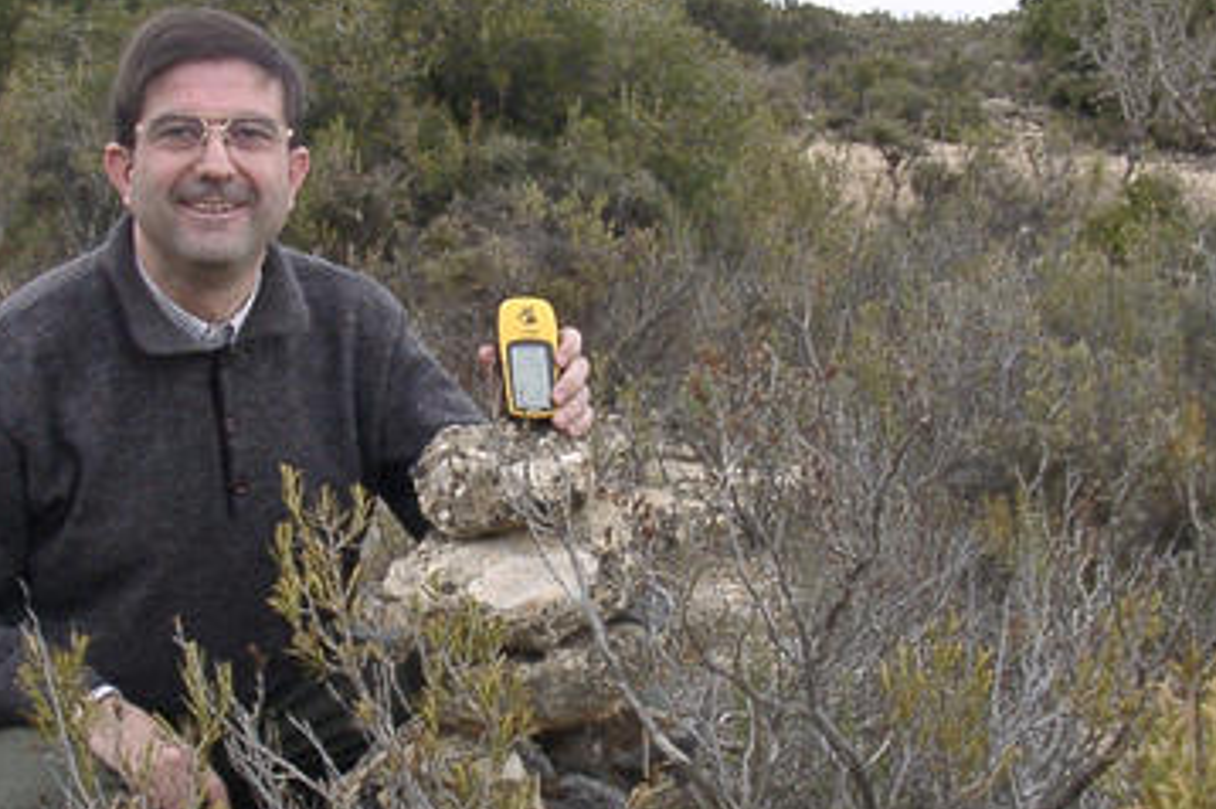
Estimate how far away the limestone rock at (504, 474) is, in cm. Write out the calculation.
Endpoints: (414, 491), (594, 464)
Actual size ≈ 27.1 cm
Size in the image = √((594 − 414)² + (491 − 464)²) = 182 px
Focal length ≈ 1780 px
Distance from the camera = focal length × actual size ÷ size in the image = 1780 × 27.1 ÷ 182 = 265.0 cm
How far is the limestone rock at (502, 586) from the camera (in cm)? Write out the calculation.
Endpoints: (388, 569), (595, 607)
Actual size ≈ 30.6 cm
Size in the image = √((595 − 388)² + (607 − 569)²) = 210 px
Distance from the camera = focal length × actual size ÷ size in the image = 1780 × 30.6 ÷ 210 = 259.4 cm
